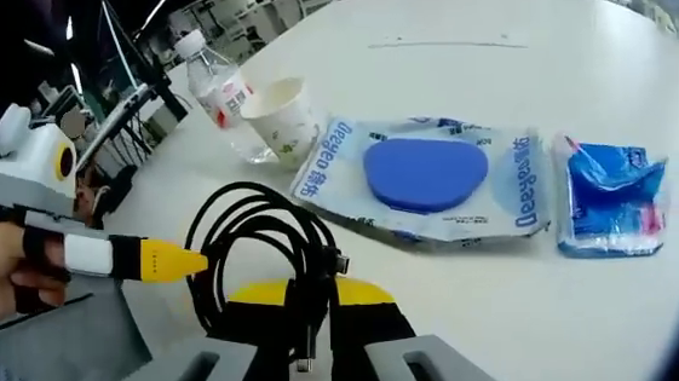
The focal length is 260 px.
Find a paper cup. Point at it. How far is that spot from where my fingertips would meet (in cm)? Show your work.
Where the fingertips would meet: pixel (330, 270), depth ≈ 12.8 cm
Paper cup: pixel (277, 110), depth ≈ 21.7 cm
Forward = object depth - fingertip depth = 21.7 - 12.8 = 8.9 cm
Right of the fingertips ≈ -3.9 cm
Down from the fingertips ≈ -10.4 cm
Total distance = √(forward² + right² + down²) = √(8.9² + (-3.9)² + (-10.4)²) = 14.2 cm
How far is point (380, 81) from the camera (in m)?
0.33
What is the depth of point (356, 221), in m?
0.20
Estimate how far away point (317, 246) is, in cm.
13.6
